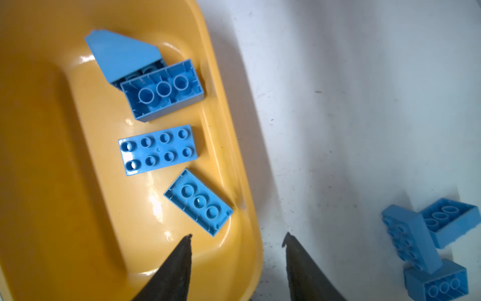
Should someone behind the camera, looking the same way, grab the long blue brick near (426,286) with their right or left hand if they want to reach across their body?
Left
For an observer opposite the camera and looking at it, does the long blue brick near (426,286) appear to the right of the blue rectangular plastic brick near (189,193)?
No
In a top-to-bottom list of what's in the photo, would the blue rectangular plastic brick near (189,193) be placed ahead of the long blue brick near (426,286)?
Yes
